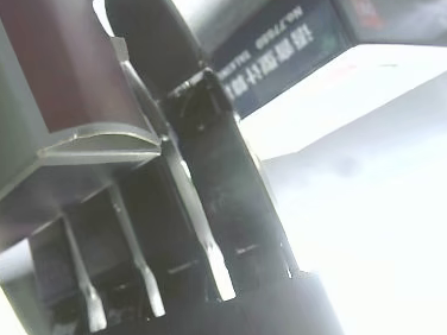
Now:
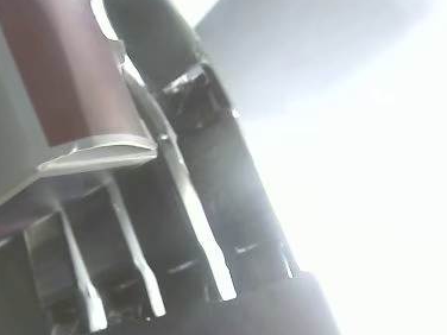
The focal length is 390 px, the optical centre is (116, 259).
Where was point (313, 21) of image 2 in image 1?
[403, 115]
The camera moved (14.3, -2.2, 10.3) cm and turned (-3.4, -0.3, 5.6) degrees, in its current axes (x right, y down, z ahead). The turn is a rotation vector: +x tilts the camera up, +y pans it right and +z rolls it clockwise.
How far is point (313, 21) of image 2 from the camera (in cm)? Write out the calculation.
Same point in image 1: (403, 115)
Lens distortion: small
With the camera's turn undone = (403, 115) rotated by (3.4, 0.3, -5.6) degrees = (397, 59)
Shift in x = 397 − 313 = 84 px
Pixels from centre = 397 − 116 = 281 px
Depth = (focal length × move right − pixels from centre × move ahead) / shift = (390 × 14.3 − 281 × 10.3) / 84 = (5577 − 2894.3) / 84 = 2682.7 / 84 = 31.9 cm
